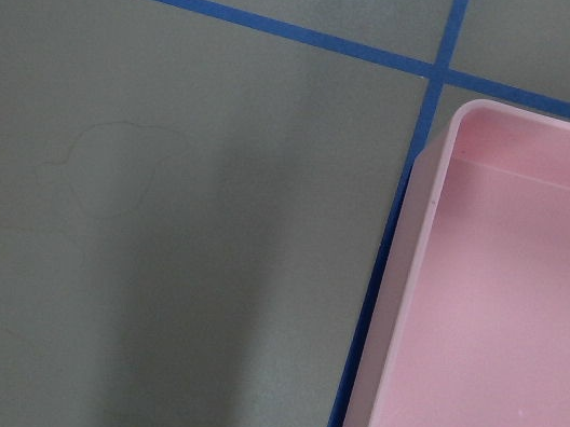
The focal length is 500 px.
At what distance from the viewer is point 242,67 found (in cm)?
33.9

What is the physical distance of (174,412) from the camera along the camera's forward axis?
339 mm

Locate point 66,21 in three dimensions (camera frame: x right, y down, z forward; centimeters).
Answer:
(-15.2, -13.4, 34.1)

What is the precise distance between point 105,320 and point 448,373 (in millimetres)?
232

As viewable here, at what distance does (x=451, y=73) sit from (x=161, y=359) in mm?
275

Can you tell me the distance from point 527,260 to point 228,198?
20.3 centimetres

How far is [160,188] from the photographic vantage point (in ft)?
1.113

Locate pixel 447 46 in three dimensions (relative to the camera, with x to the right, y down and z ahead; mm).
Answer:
(110, -113, 337)

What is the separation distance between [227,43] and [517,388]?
11.88 inches

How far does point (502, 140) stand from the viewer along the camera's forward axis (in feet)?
0.908

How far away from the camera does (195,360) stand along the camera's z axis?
338 mm

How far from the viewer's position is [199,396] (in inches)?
13.32

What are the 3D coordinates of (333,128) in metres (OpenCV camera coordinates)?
(0.033, -0.058, 0.337)

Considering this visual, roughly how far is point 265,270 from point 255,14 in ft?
0.575

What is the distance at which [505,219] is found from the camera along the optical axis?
0.334 meters

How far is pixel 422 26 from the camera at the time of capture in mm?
337

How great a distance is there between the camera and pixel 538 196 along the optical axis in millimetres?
333

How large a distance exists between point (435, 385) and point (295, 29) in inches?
10.11
